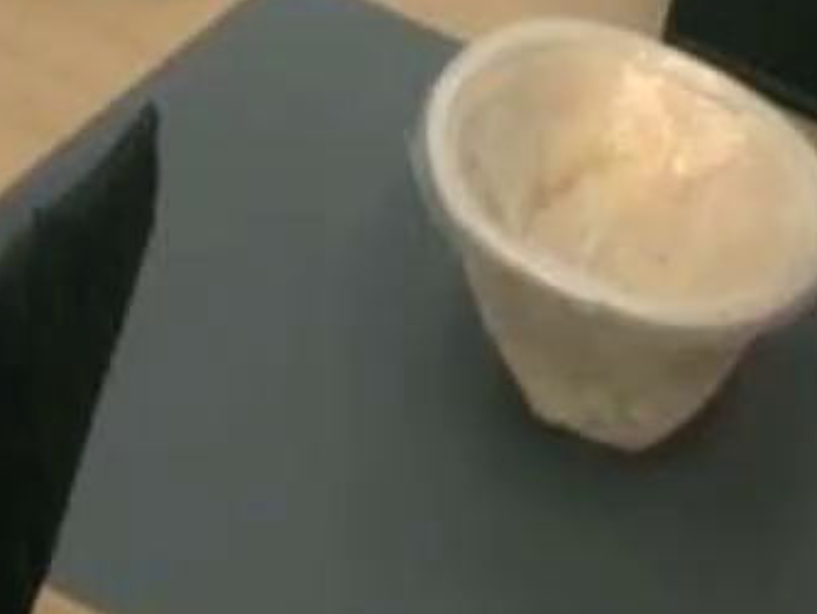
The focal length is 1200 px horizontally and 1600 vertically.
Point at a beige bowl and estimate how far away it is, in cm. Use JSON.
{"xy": [629, 238], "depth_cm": 48.4}
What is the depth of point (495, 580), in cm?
35.4
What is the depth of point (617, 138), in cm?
50.5
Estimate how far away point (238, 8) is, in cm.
61.0
